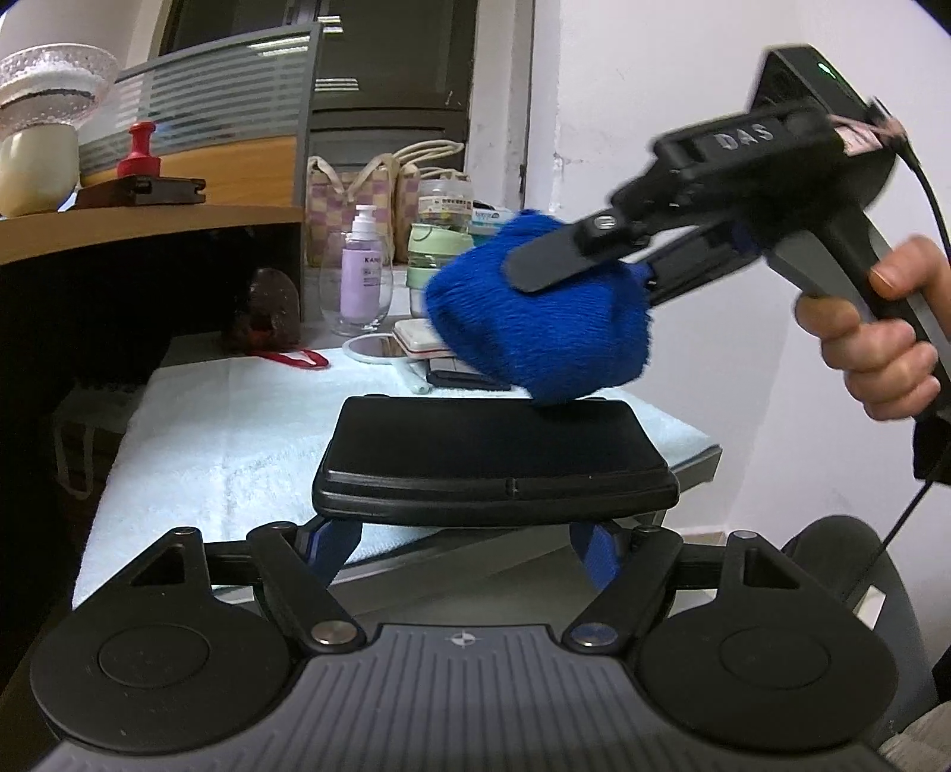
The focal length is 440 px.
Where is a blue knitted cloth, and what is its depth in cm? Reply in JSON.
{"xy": [576, 339], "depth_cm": 14.2}
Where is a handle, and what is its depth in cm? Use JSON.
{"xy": [830, 258], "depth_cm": 13.4}
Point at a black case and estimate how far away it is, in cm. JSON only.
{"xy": [550, 465], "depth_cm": 12.6}
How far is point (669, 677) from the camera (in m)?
0.046
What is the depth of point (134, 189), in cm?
23.0
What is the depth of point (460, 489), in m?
0.118
